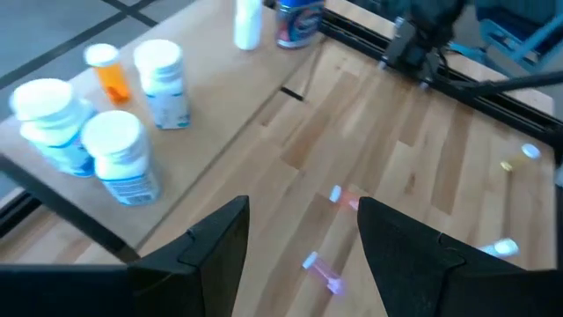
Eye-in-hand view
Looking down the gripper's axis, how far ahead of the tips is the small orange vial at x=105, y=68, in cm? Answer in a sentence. Looking down the gripper's axis, the fingertips are behind the small orange vial at x=105, y=68 by 19.6 centimeters.
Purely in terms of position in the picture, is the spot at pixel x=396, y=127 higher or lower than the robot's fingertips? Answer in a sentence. In the picture, the spot at pixel x=396, y=127 appears higher than the robot's fingertips.
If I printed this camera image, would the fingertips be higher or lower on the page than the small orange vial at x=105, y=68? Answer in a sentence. In the camera image, the fingertips appear lower than the small orange vial at x=105, y=68.
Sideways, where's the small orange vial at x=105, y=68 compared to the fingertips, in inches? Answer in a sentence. The arm's lateral step to align the jaws with the small orange vial at x=105, y=68 is 7.4 inches to the left.
